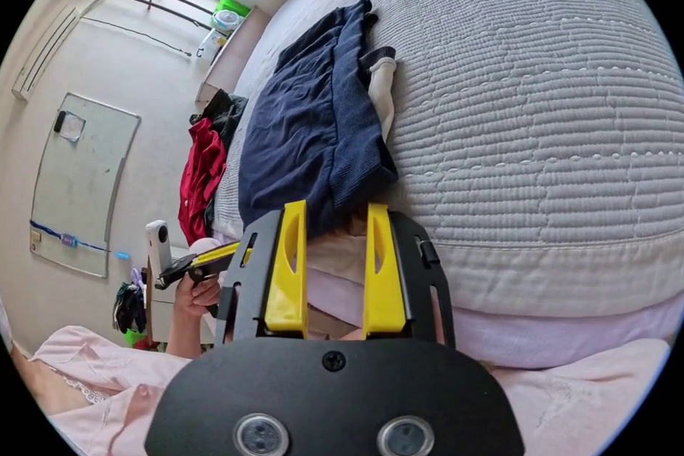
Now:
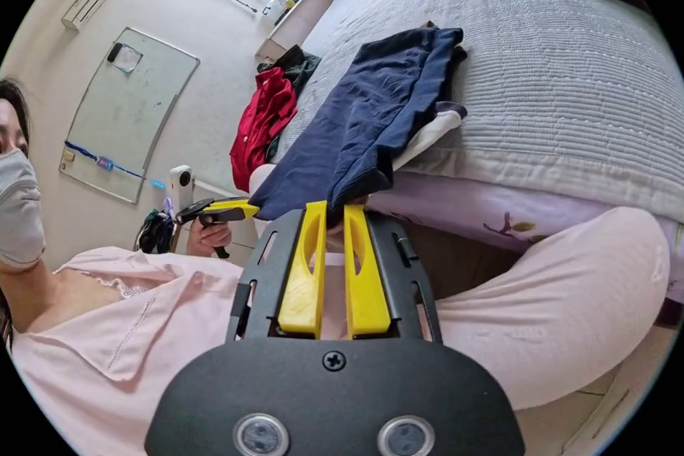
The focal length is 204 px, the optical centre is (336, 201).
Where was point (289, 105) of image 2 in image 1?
[218, 161]
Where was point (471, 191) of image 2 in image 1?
hidden
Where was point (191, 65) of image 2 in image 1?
[133, 124]
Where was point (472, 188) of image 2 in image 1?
hidden
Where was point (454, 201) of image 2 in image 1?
hidden
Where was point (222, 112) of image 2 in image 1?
[171, 168]
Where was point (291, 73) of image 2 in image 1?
[219, 122]
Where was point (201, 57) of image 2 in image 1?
[141, 113]
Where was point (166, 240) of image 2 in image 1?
[142, 313]
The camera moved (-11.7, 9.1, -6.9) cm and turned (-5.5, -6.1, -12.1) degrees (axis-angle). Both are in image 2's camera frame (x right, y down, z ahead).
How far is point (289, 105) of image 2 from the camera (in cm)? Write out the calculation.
Match in image 1: (218, 161)
Lens distortion: too large to triangulate
Depth by eye ≈ 73.2 cm
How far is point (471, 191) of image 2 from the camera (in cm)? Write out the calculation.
Match in image 1: hidden, so can't triangulate
Depth by eye ≈ 21.7 cm
